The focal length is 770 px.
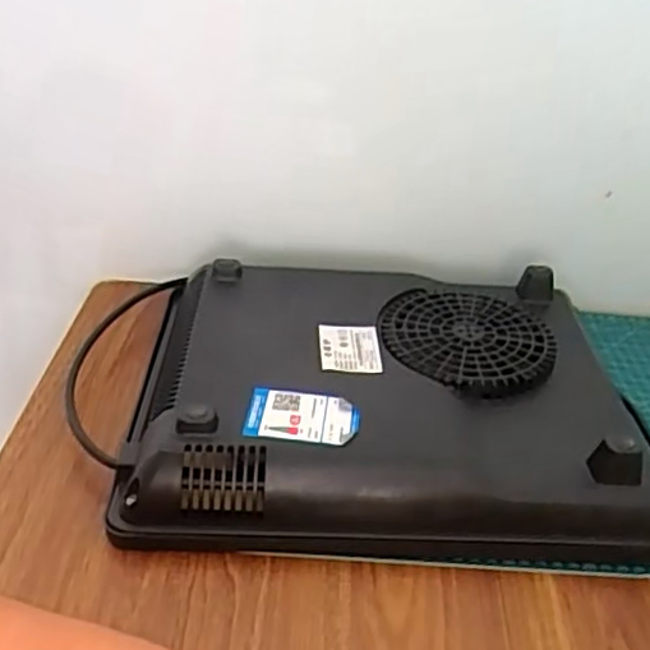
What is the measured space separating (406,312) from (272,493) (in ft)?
0.613

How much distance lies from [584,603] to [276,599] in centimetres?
17.7

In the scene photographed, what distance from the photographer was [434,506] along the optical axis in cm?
45.2

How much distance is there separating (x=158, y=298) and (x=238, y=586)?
288 millimetres

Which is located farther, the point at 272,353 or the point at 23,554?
the point at 272,353

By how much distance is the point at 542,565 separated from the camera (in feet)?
1.474

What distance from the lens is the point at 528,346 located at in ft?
1.772

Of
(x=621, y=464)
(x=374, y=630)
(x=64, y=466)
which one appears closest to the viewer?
(x=374, y=630)

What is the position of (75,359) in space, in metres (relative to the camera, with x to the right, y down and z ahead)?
(-0.184, 0.026, 0.572)

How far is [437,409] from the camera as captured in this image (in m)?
0.491

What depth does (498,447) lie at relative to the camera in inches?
18.61

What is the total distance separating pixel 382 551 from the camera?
0.442 m

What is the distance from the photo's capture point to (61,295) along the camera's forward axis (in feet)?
2.350

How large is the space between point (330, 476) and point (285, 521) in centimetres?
3.7

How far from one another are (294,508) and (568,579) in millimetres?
168

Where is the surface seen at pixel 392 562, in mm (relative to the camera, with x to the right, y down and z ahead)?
(39, 138, 441)

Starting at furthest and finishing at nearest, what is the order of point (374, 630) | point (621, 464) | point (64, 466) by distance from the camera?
point (64, 466)
point (621, 464)
point (374, 630)

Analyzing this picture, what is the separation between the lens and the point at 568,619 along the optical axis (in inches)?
16.58

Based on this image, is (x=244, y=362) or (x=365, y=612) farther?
(x=244, y=362)

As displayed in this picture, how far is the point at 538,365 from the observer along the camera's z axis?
524mm

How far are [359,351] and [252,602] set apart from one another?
185 mm

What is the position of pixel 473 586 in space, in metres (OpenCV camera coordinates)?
(0.085, 0.150, 0.434)

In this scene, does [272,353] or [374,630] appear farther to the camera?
[272,353]
